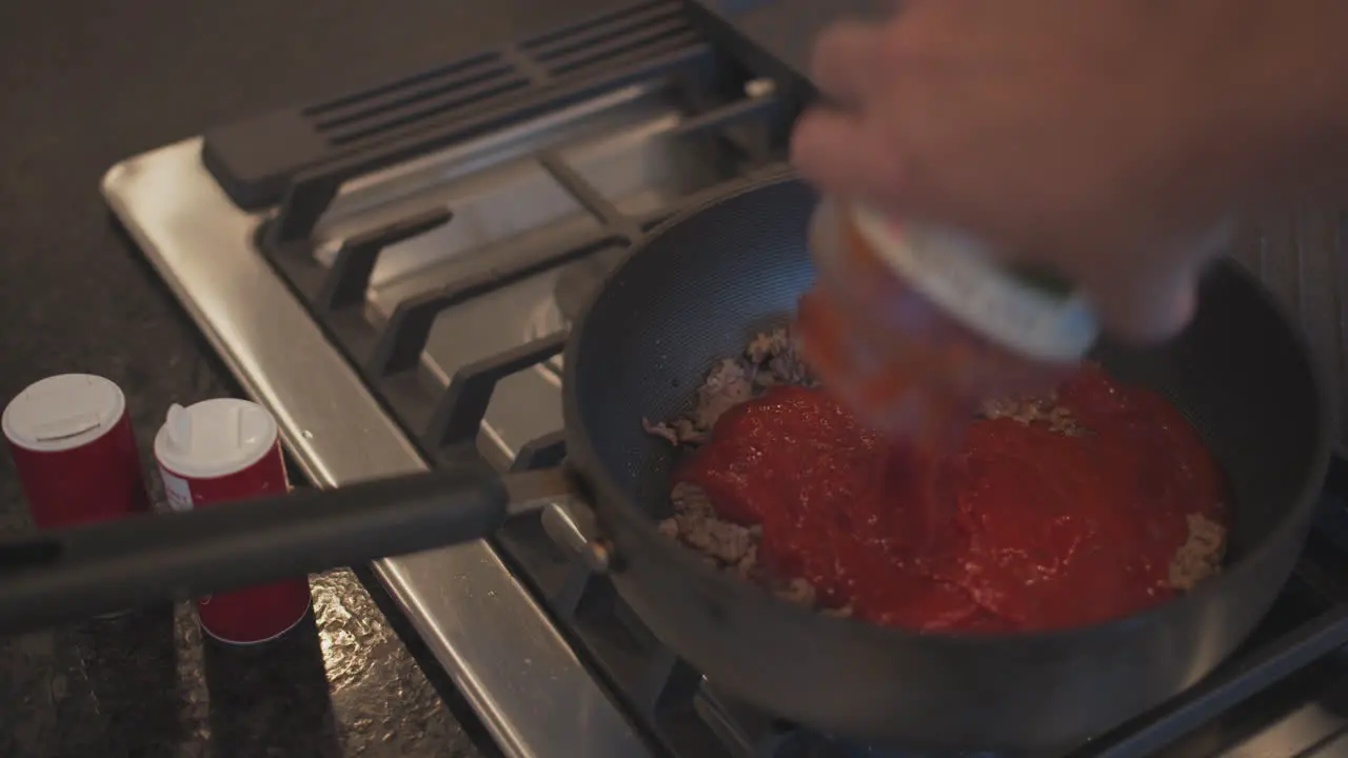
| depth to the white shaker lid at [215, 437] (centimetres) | 89 |
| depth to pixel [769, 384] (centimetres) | 99 |
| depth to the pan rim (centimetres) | 74 |
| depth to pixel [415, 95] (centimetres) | 118 |
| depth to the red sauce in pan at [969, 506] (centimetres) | 89 |
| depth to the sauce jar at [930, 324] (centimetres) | 74 |
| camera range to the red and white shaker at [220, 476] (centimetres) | 88 |
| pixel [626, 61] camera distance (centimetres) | 120 |
